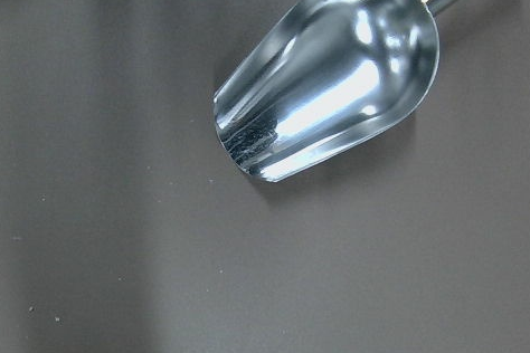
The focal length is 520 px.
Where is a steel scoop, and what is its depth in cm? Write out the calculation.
Pixel: (348, 61)
Edge pixels: (301, 2), (411, 112)
Size in the image = sqrt((411 - 301)^2 + (112 - 2)^2) = 156 px
True size: about 9.6 cm
Depth = focal length * true size / size in the image = 520 * 9.6 / 156 = 32.0 cm
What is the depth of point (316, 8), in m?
0.318
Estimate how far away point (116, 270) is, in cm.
35.5
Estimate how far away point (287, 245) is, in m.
0.357
